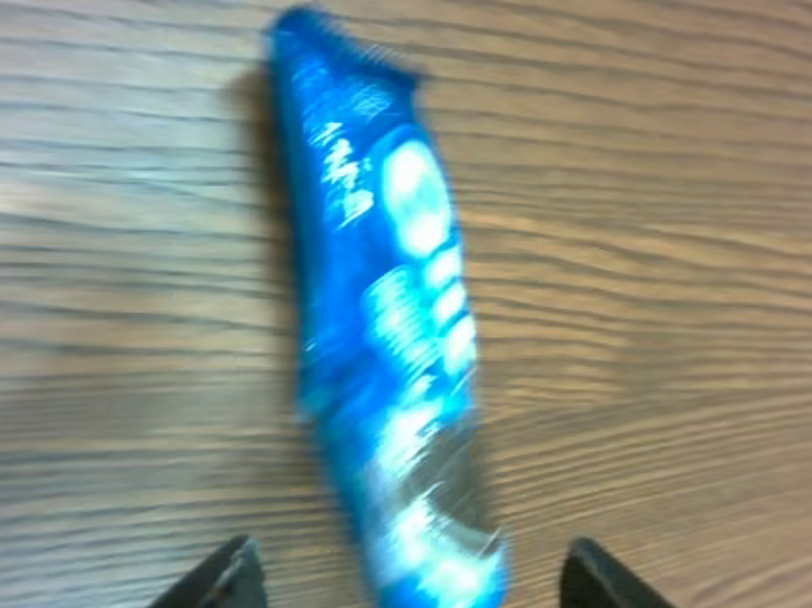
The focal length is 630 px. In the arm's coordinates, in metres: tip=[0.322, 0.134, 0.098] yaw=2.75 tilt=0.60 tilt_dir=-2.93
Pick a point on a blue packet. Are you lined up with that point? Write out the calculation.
Blue packet: pixel (386, 323)
Spot straight below the gripper: (238, 427)
Offset right in the picture ≈ 0.030 m
Offset up in the picture ≈ 0.033 m
Picture right, in the arm's axes = (cos(yaw), sin(yaw)) = (cos(2.75), sin(2.75)) = (-0.924, 0.382)
Picture up, in the arm's axes = (-sin(yaw), cos(yaw)) = (-0.382, -0.924)
Move = offset right × picture right + offset up × picture up = 0.030 × (-0.924, 0.382) + 0.033 × (-0.382, -0.924) = (-0.040, -0.019) m
Goal = tip + move = (0.322, 0.134) + (-0.040, -0.019) = (0.282, 0.115) m
Distance to move = √((-0.040)² + (-0.019)²) = 0.044 m
Lined up (within 0.02 m)? 0.044 ≥ 0.02, so no
